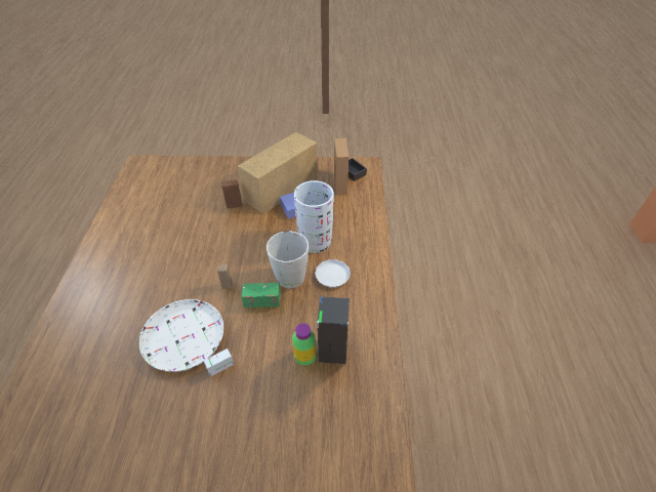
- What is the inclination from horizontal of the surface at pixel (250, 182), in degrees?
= 90
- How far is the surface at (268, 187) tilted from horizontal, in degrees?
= 90
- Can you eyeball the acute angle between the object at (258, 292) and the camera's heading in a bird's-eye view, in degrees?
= 89
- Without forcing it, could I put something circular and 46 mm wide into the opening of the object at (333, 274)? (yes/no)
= Yes.
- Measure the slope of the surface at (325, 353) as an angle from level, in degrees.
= 90
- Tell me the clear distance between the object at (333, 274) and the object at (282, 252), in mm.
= 23
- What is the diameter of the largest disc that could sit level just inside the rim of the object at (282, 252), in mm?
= 90
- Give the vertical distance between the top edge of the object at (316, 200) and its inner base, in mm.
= 160
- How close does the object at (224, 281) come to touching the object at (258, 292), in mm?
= 38
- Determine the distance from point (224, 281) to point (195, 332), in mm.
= 134
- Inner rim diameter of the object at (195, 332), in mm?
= 173
